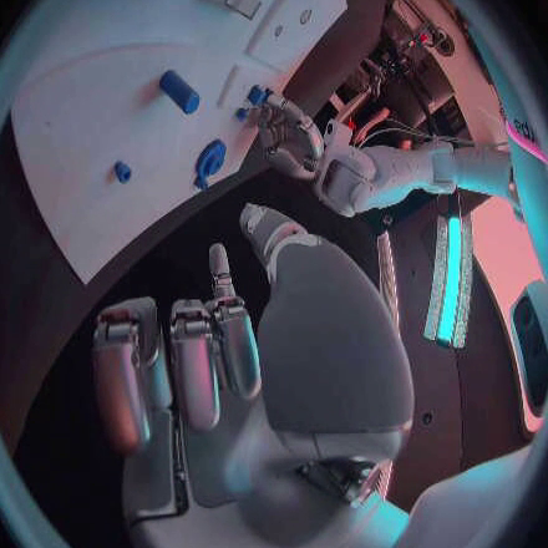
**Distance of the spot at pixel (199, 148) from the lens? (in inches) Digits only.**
8.3

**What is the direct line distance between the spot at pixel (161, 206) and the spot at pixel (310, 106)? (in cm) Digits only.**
52.4

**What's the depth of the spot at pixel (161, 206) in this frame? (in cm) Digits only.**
22.3

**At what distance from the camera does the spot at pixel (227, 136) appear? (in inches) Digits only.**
9.8

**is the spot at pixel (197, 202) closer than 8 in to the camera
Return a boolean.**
false

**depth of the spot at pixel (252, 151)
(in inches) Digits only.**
15.8

